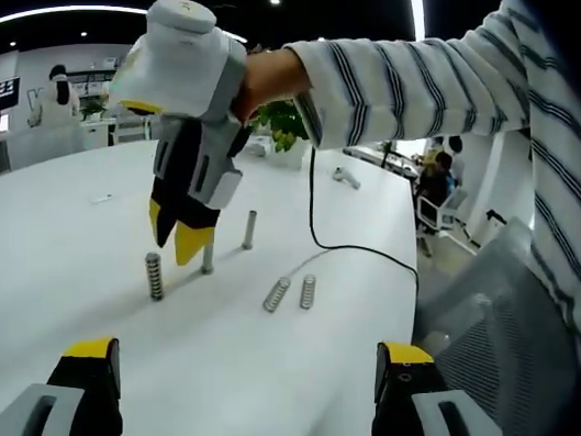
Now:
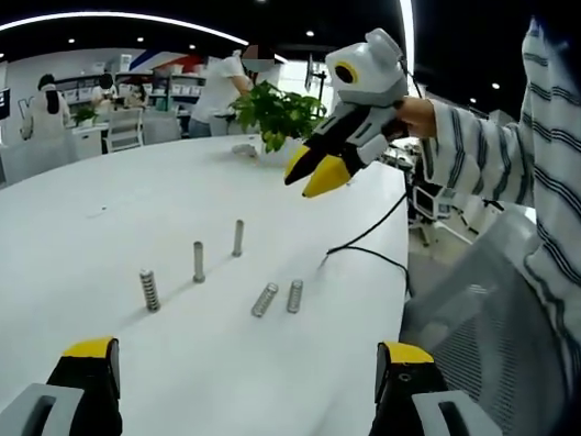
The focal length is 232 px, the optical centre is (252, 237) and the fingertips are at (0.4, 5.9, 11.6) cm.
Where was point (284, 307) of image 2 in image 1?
[296, 303]
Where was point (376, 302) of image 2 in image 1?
[388, 302]
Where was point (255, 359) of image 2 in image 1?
[265, 356]
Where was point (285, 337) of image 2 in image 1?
[293, 333]
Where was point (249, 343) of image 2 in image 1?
[257, 337]
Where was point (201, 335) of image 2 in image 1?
[208, 328]
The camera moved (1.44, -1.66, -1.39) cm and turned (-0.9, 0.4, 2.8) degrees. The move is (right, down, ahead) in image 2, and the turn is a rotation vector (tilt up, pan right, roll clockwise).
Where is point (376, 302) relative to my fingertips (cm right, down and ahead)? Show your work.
Same point in image 1: (388, 302)
Lens distortion: too large to triangulate
Depth ≈ 30.2 cm
Right of the camera ≈ 18.5 cm
Down from the camera ≈ 9.8 cm
Offset = (right, down, depth) − fingertips = (18.5, 9.8, 30.2) − (0.4, 5.9, 11.6) = (18.1, 3.9, 18.6) cm
If I closed now, would that point be between the fingertips? no
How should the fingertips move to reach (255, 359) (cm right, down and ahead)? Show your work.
Same point in image 1: (265, 356)
Lens distortion: too large to triangulate
Depth ≈ 21.5 cm
Right of the camera ≈ 0.3 cm
Down from the camera ≈ 12.6 cm
Offset = (right, down, depth) − fingertips = (0.3, 12.6, 21.5) − (0.4, 5.9, 11.6) = (-0.1, 6.7, 9.9) cm
If I closed now, would that point be between the fingertips? no
